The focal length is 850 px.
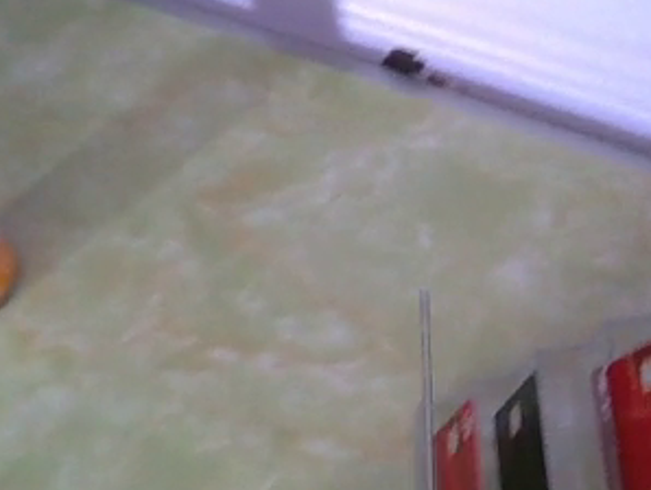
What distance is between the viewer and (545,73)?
0.458 meters

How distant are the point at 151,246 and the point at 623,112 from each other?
10.44 inches

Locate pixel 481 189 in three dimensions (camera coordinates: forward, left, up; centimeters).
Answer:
(45.5, -8.5, 3.0)

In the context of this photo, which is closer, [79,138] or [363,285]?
[363,285]

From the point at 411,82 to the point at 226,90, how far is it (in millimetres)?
111

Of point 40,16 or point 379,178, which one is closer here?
point 379,178

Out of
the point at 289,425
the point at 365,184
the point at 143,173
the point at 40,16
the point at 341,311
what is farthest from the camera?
the point at 40,16

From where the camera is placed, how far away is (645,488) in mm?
281

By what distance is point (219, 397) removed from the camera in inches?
16.54

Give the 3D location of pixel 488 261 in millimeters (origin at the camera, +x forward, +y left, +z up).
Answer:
(433, -84, -9)

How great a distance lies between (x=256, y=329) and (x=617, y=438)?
0.649 ft

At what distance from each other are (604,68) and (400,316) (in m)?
0.166

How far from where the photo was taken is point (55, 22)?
57.7 cm

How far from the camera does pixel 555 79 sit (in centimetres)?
45.6

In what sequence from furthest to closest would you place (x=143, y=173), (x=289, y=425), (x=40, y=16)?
(x=40, y=16) > (x=143, y=173) > (x=289, y=425)

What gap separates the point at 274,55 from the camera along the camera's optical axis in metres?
0.530

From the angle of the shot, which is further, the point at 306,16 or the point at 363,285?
the point at 306,16

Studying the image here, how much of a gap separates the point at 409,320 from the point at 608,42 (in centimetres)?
17.1

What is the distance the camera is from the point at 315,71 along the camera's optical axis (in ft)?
1.698

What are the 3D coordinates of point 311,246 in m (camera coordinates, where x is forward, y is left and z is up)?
(0.455, 0.007, -0.001)

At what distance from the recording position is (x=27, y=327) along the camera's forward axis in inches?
18.14

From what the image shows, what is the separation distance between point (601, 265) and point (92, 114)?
0.312 metres

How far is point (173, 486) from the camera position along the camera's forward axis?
15.80 inches
